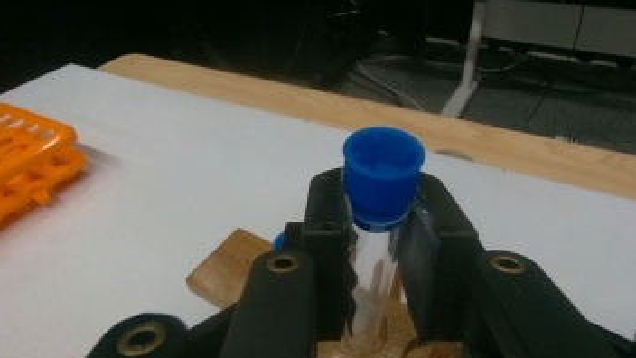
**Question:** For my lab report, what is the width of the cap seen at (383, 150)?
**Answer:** about 1.3 cm

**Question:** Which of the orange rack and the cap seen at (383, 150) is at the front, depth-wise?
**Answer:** the cap

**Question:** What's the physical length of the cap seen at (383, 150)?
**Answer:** about 1.9 cm

